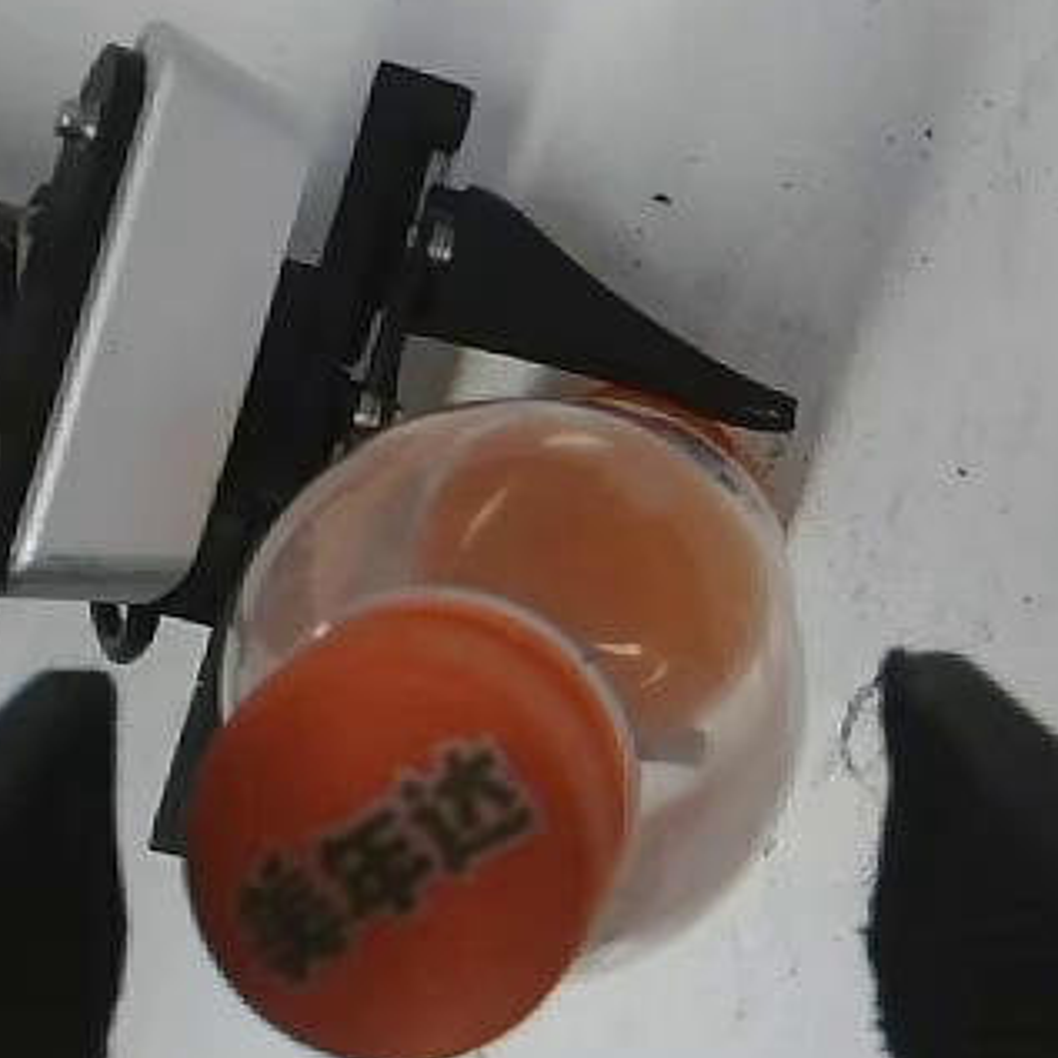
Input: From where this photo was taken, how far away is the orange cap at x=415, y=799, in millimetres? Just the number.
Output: 114
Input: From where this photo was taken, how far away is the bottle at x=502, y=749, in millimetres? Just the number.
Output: 115
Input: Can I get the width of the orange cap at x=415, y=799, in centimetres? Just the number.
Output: 3
